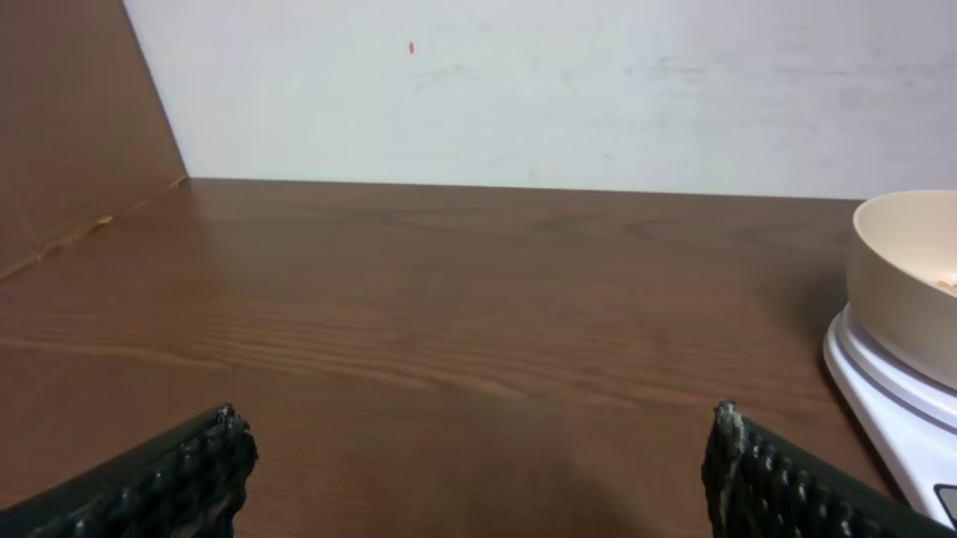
I want to know the distance between the gripper fingertips and the bowl at (912,233). [millimetres] No need to be exact. Just the number.
390
